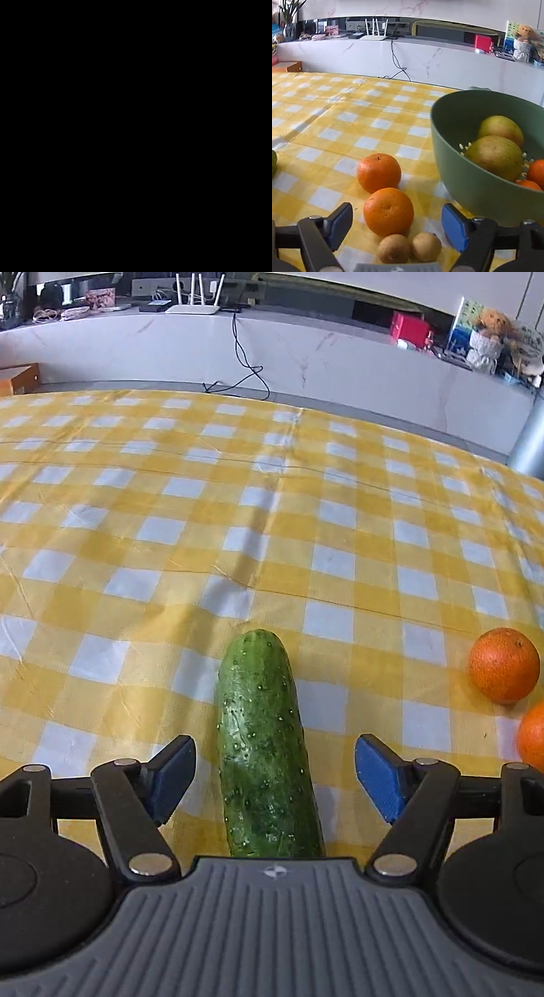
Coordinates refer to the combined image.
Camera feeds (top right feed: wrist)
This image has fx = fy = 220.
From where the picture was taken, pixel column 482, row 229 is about 0.083 m away.
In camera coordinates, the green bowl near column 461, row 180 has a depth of 0.185 m.
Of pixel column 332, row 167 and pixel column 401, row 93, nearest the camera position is pixel column 332, row 167.
